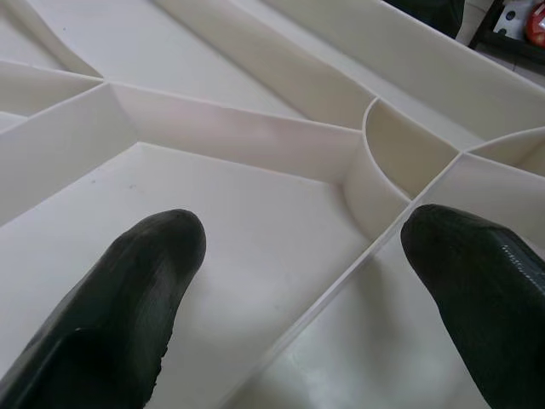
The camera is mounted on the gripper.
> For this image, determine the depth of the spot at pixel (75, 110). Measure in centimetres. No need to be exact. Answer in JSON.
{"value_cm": 14}
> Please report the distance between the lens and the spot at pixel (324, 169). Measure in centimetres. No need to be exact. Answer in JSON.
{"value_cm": 14}
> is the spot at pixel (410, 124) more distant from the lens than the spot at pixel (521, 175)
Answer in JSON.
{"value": true}
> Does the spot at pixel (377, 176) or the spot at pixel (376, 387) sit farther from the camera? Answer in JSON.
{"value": "spot at pixel (377, 176)"}
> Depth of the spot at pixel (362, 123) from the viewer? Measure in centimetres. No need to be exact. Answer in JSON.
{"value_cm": 14}
